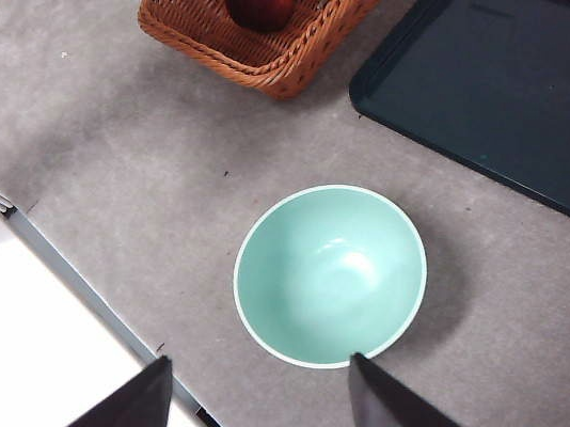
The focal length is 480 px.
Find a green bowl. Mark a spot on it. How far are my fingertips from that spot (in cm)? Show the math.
Where the fingertips would meet: at (262, 370), depth ≈ 12.3 cm
Green bowl: at (330, 275), depth ≈ 35.3 cm
Ahead = object depth - fingertip depth = 35.3 - 12.3 = 23.0 cm
Right of the fingertips ≈ 5.2 cm
Down from the fingertips ≈ -1.4 cm
Total distance = √(ahead² + right² + down²) = √(23.0² + 5.2² + (-1.4)²) = 23.6 cm
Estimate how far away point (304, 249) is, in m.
0.356
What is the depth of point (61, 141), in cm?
51.4
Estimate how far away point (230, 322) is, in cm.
36.7
